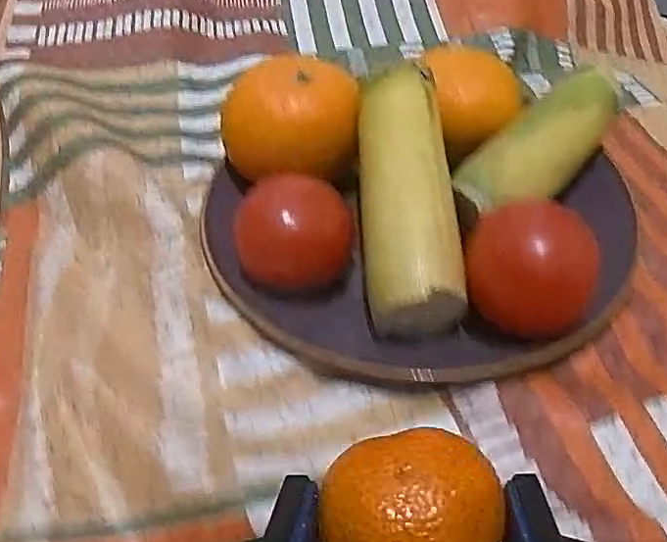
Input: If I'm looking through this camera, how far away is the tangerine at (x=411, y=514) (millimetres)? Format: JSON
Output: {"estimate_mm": 97}
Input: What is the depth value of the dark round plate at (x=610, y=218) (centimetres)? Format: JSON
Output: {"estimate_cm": 24.6}
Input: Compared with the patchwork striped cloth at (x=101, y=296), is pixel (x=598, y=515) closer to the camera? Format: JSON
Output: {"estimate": true}
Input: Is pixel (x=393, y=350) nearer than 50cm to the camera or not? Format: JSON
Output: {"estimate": true}
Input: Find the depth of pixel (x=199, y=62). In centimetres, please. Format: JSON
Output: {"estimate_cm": 35.8}
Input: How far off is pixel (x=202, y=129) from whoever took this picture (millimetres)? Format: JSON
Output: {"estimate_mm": 322}
